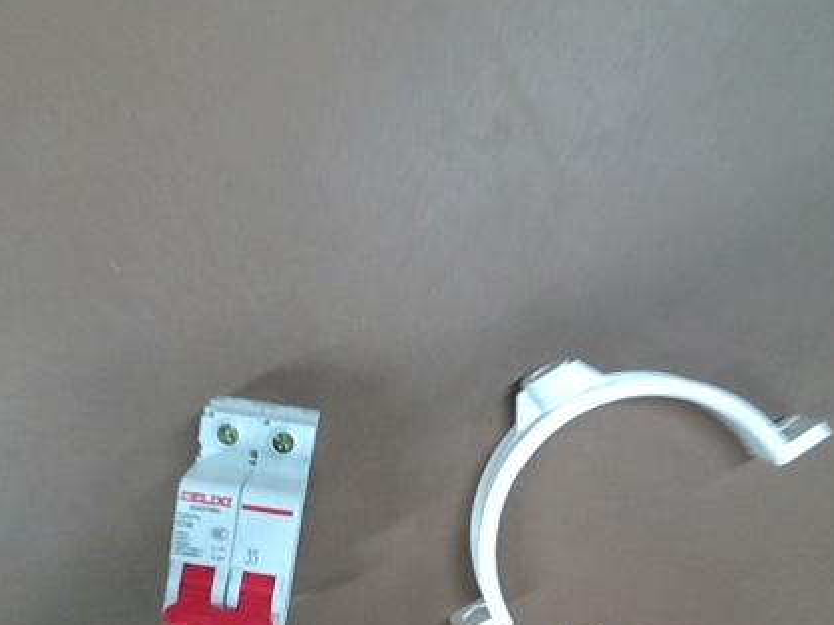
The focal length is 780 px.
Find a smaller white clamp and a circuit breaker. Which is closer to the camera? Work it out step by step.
Smaller white clamp: at (545, 408), depth ≈ 27.9 cm
Circuit breaker: at (236, 525), depth ≈ 23.0 cm
Comparison: 23.0 < 27.9
Answer: circuit breaker
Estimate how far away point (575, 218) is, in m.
0.286
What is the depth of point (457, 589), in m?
0.300
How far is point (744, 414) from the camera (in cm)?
27.3
